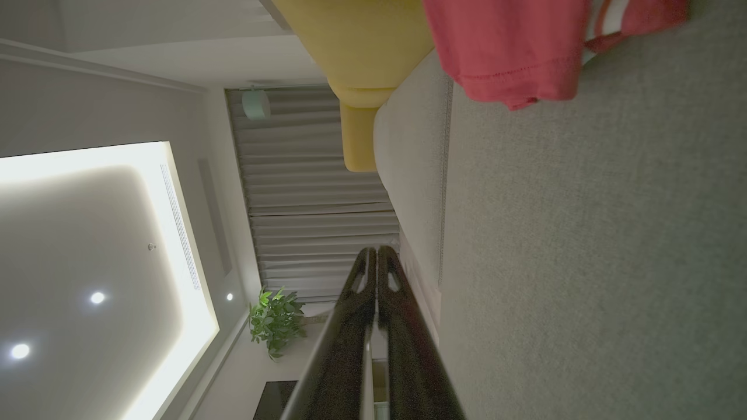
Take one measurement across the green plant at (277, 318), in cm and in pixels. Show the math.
Physical span ≈ 71.7 cm
Endpoints: (275, 294), (280, 356)
Span in the image = √((280 − 275)² + (356 − 294)²) = 62 px
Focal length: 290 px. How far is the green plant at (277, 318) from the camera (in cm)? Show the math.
Distance from the camera = focal length × physical span / span in the image = 290 × 71.7 / 62 = 335.4 cm
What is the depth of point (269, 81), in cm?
298.2
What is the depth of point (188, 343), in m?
2.695
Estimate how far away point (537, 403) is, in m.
0.190
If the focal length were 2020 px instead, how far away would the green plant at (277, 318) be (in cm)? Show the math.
Distance from the camera = focal length × physical span / span in the image = 2020 × 71.7 / 62 = 2336.0 cm
